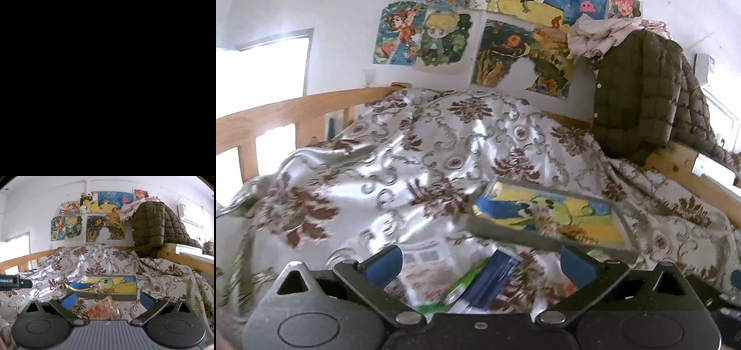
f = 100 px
1. Estimate depth: the orange-red snack bag at [103, 310]. (Unit: cm) Just the number.
31.2
2. Looking at this photo, what's the depth of the olive quilted jacket at [149, 229]? (Unit: cm) Just the number.
80.3
3. At what distance from the camera does the point at [156, 215] appear? (Unit: cm) Just the number.
72.4
4. Where along the depth axis is the point at [145, 214], counting from the camera? (Unit: cm) Just the number.
81.9
